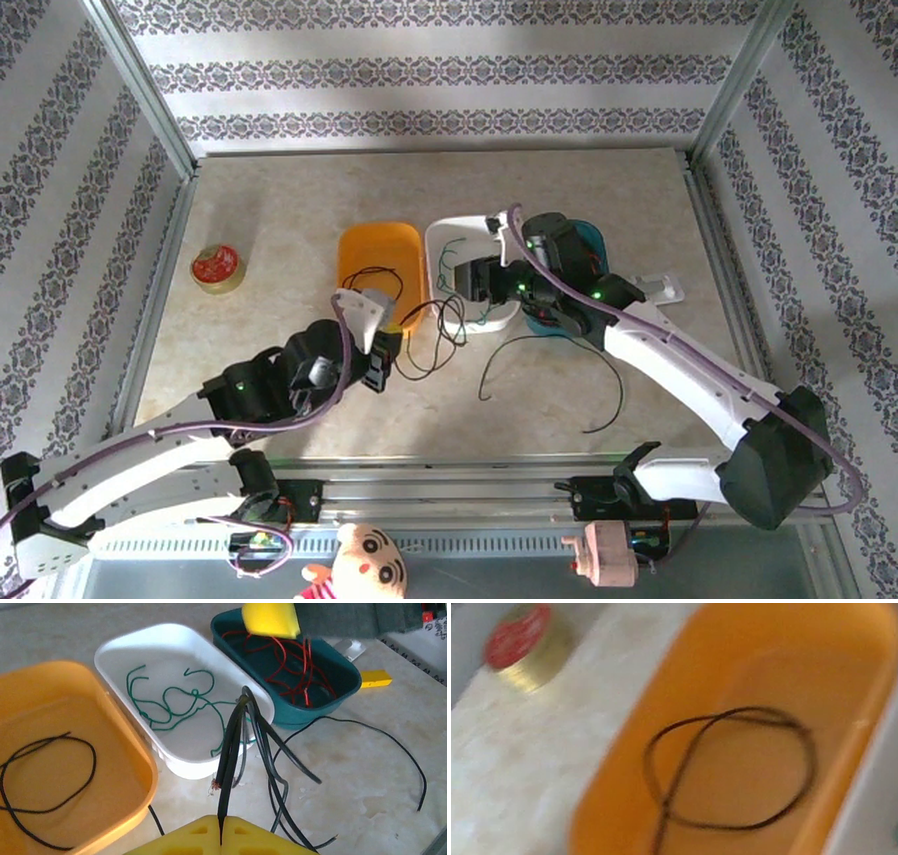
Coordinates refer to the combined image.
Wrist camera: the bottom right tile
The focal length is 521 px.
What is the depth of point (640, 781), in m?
0.383
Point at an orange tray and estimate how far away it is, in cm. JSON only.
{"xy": [600, 818], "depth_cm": 36.4}
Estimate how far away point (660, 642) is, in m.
0.491
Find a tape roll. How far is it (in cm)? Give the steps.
Location: (529, 644)
Edges: (504, 678), (556, 609)
Size in the image = √((556 - 504)² + (678 - 609)²) = 86 px
Physical size ≈ 8.9 cm
Depth = focal length × physical size / size in the image = 521 × 8.9 / 86 = 53.9 cm
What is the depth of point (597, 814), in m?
0.362
